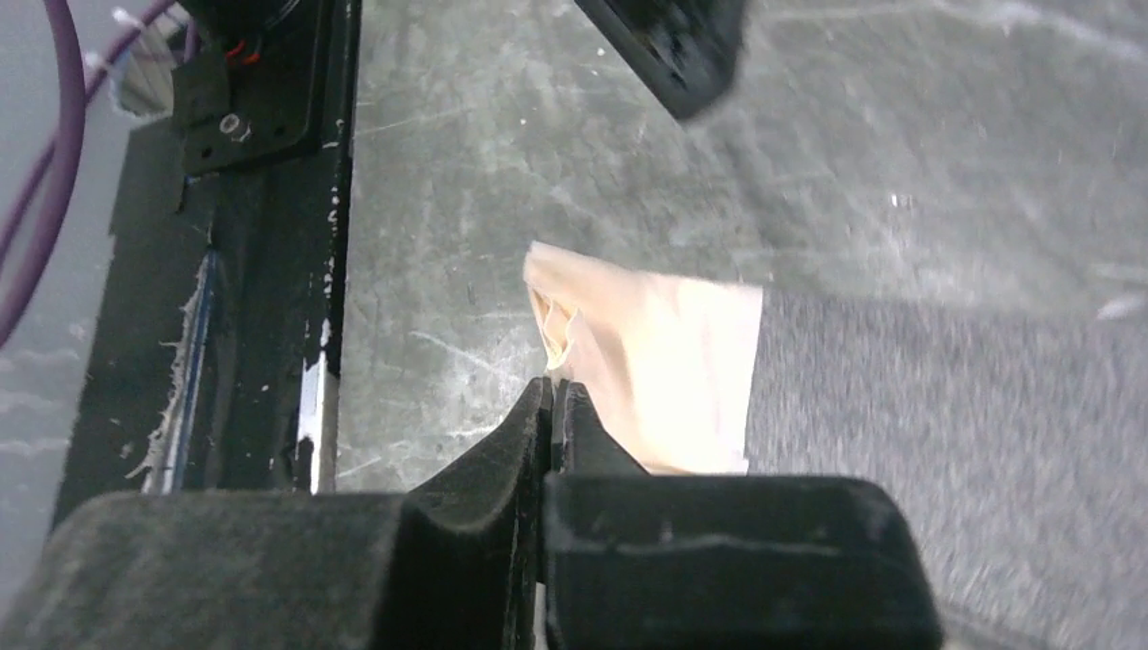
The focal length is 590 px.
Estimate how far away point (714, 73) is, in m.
0.110
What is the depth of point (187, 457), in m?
0.224
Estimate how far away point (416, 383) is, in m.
0.213
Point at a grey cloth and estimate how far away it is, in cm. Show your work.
Pixel: (978, 409)
Edge pixels: (942, 605), (964, 312)
Apparent size = sqrt((964 - 942)**2 + (605 - 312)**2) = 294 px
Actual size ~ 8.2 cm
Depth = focal length * actual size / apparent size = 590 * 8.2 / 294 = 16.5 cm
